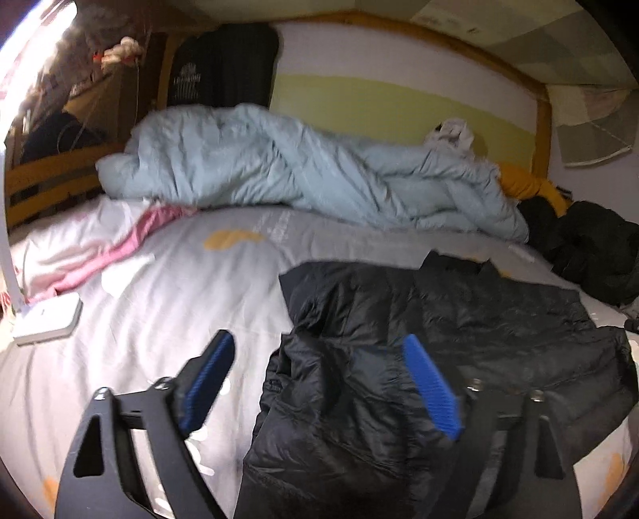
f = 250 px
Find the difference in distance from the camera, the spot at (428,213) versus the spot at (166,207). ~5.9 in
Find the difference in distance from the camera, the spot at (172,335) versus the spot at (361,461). ~5.1 in
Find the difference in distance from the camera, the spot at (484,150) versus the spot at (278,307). ~25.5 in
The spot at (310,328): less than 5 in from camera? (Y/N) N
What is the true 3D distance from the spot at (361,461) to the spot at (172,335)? ~9.1 in
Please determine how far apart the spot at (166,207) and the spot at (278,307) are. ~18.8 in
